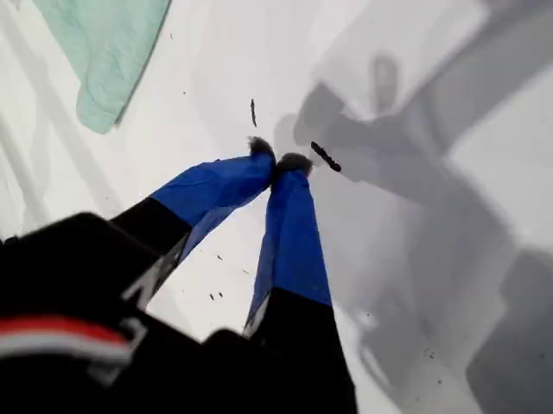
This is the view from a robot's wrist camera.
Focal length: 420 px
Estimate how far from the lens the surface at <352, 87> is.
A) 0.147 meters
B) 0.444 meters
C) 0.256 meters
A) 0.147 meters
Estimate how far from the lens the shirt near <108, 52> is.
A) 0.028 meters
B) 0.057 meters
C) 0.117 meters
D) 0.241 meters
D) 0.241 meters
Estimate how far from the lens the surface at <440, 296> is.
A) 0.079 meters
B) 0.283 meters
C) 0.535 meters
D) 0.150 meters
D) 0.150 meters
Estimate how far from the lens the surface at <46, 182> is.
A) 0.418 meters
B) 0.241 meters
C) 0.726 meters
A) 0.418 meters
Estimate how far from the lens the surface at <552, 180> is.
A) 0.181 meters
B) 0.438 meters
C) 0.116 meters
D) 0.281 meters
C) 0.116 meters
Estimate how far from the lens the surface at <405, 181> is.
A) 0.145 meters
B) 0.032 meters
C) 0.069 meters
A) 0.145 meters
